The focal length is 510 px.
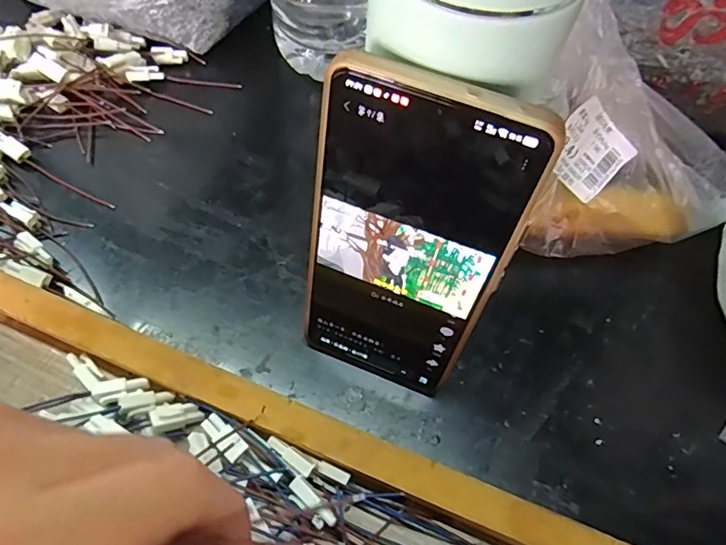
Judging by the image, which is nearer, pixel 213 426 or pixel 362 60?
pixel 362 60

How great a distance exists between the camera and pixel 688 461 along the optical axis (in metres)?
0.268

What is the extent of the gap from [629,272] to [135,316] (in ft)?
0.985

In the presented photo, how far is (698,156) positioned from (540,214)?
0.339 ft

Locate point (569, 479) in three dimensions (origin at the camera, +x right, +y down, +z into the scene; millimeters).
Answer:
(105, 105, 260)

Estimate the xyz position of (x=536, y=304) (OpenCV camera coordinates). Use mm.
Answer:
(105, 19, 310)

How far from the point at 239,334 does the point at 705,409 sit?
264 millimetres

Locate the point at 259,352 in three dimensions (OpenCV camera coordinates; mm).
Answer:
(-58, 45, 285)

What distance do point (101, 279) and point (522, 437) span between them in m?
0.256

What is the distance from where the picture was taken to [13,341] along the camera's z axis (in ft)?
0.911

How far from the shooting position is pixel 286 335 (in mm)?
291

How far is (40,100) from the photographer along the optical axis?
1.189ft

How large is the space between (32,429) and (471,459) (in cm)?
19.8

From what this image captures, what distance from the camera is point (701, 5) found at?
0.329m

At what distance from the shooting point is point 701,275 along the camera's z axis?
318 mm

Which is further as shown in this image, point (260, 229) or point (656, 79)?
point (656, 79)

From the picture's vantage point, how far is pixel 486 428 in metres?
0.270

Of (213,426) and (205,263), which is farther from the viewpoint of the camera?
(205,263)

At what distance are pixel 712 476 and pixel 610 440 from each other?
0.053 meters

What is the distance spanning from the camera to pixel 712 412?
28.5 cm

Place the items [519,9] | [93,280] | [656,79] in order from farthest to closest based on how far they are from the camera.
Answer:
[656,79]
[93,280]
[519,9]

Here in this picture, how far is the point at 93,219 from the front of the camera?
0.325 metres

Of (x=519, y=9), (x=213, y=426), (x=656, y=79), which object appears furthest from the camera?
(x=656, y=79)
